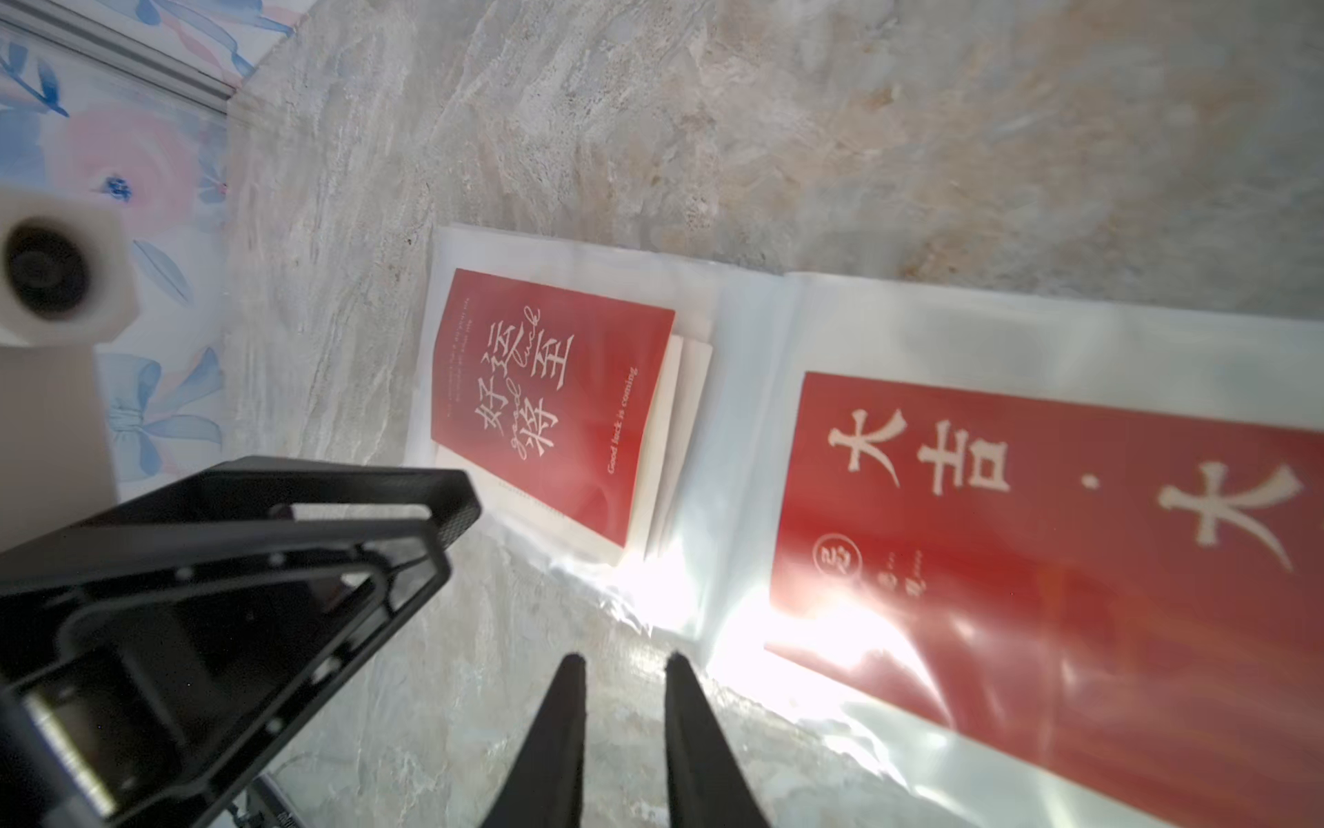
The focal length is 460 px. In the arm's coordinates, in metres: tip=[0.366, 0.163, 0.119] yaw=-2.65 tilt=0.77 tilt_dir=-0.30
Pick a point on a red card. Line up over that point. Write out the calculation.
Red card: pixel (1050, 570)
Spot straight below the gripper: (773, 576)
Error right in the image: about 0.077 m
Error up in the image: about 0.012 m
Image right, in the arm's axes = (cos(yaw), sin(yaw)) = (cos(-2.65), sin(-2.65)) = (-0.882, -0.472)
Image up, in the arm's axes = (-sin(yaw), cos(yaw)) = (0.472, -0.882)
Move = error right * image right + error up * image up = 0.077 * (-0.882, -0.472) + 0.012 * (0.472, -0.882) = (-0.062, -0.047) m
New position = tip + move = (0.366, 0.163) + (-0.062, -0.047) = (0.304, 0.116) m
Length of the move = sqrt((-0.062)^2 + (-0.047)^2) = 0.078 m
Already lined up (within 0.02 m)? 0.078 >= 0.02, so no
